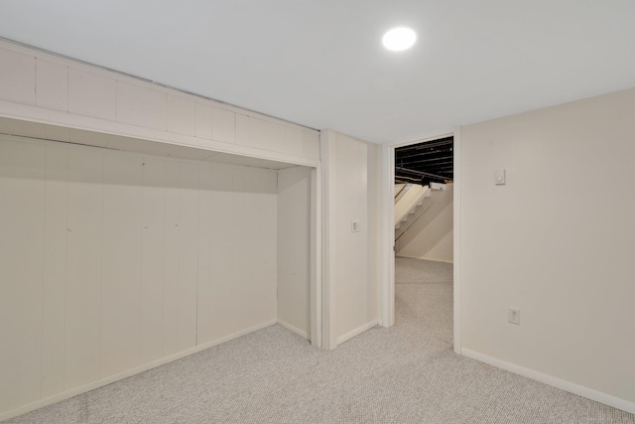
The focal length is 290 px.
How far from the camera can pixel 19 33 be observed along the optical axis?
123cm

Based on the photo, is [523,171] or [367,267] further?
[367,267]

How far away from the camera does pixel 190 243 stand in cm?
243

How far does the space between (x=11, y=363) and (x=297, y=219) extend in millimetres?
2142

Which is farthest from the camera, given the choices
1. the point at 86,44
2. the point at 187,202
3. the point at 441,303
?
the point at 441,303

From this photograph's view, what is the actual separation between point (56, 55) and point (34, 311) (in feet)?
4.89

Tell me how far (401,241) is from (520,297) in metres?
5.46

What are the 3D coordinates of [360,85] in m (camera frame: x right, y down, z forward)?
(0.26, -0.75, 1.70)

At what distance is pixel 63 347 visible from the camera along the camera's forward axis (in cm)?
184

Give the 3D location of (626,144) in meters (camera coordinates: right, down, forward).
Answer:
(1.88, -0.41, 1.74)

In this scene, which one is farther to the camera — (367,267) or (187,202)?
(367,267)

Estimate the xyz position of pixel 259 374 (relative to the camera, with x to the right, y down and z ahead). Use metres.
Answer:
(-0.43, 1.21, 2.13)

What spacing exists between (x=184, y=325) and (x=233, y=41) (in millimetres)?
2173

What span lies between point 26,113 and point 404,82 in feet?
6.20

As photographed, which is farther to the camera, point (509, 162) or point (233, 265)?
point (233, 265)

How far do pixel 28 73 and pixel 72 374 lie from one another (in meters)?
1.81

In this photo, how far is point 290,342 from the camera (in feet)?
8.74

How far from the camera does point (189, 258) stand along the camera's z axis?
2.43m

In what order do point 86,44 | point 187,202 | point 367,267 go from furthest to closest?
point 367,267 → point 187,202 → point 86,44

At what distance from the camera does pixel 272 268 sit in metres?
3.05

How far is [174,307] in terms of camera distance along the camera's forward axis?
234 cm

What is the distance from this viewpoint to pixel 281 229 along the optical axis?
3031 millimetres

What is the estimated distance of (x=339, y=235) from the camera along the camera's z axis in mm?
2654
